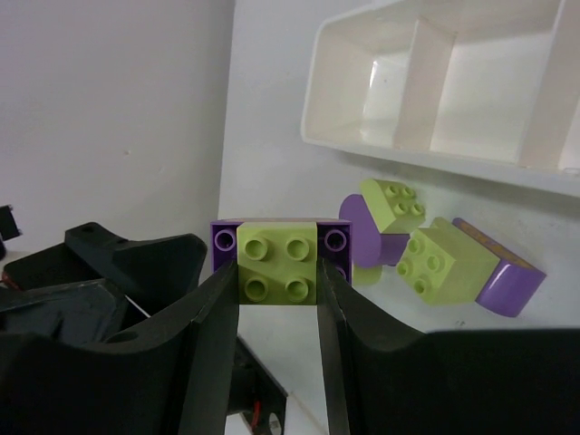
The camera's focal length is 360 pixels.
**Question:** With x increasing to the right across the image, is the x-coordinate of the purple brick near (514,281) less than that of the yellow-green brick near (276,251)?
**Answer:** no

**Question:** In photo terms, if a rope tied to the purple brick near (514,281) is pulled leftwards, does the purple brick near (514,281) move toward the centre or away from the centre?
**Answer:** toward the centre

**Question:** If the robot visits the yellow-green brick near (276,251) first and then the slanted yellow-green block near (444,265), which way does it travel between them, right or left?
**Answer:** right

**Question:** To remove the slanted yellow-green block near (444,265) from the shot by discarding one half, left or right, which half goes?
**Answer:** right

